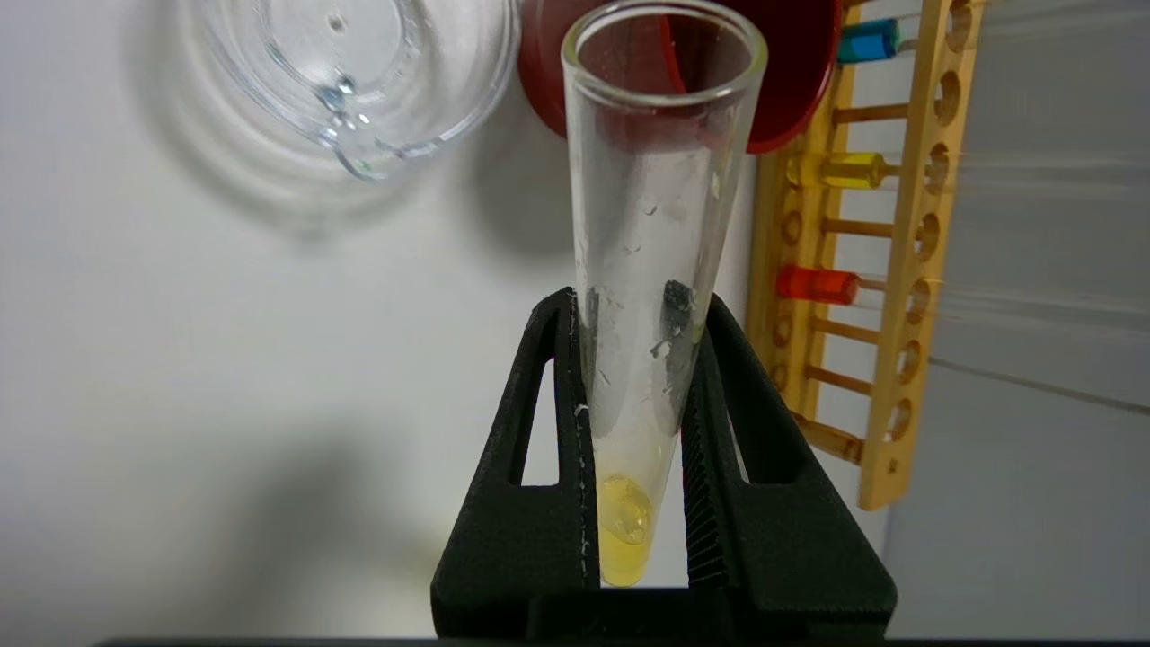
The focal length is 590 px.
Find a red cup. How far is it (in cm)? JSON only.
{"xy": [796, 64], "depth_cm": 19.9}
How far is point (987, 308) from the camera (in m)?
0.428
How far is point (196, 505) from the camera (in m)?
0.190
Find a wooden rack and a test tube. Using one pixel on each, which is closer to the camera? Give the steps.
Wooden rack: pixel (800, 223), depth ≈ 32.6 cm
Test tube: pixel (880, 39), depth ≈ 26.4 cm
Depths: 26.4 < 32.6
Closer: test tube
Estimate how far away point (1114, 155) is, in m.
0.360
